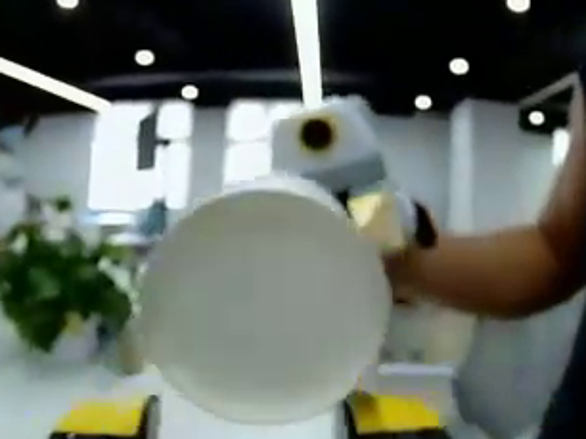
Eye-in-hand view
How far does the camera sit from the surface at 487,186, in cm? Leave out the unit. 469.3
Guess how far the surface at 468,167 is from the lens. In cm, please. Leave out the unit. 474.6
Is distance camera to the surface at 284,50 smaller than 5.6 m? yes
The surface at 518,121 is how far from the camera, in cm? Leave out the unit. 468.0
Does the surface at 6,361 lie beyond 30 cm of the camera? yes
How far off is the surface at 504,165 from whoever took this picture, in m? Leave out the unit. 4.678
